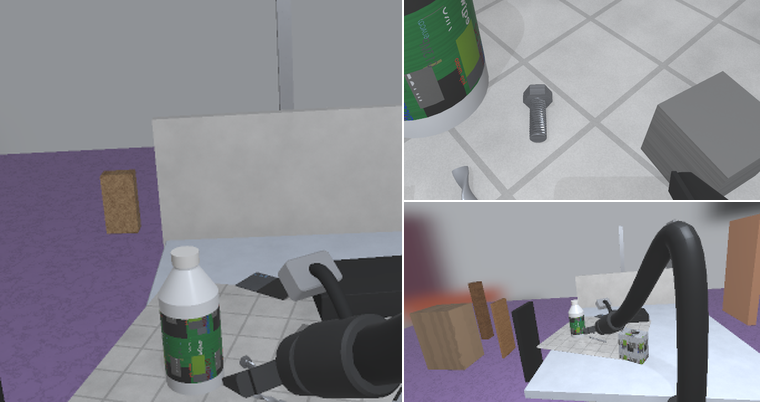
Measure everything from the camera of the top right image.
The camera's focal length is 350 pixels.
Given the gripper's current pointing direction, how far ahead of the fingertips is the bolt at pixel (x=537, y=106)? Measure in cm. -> 5.4 centimeters
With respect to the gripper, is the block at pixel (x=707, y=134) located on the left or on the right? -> right
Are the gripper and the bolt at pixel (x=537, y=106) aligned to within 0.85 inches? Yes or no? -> yes
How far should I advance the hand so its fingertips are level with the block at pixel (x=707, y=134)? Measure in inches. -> 0.5 inches
